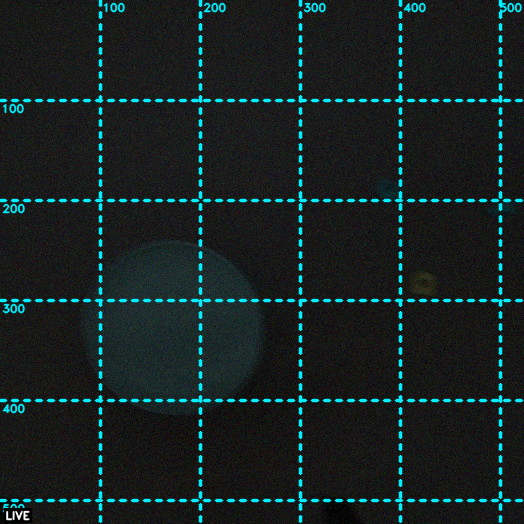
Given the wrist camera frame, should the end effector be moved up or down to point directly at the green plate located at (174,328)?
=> up
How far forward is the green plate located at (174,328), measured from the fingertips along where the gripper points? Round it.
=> 42 centimeters
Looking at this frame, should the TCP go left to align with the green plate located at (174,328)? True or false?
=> true
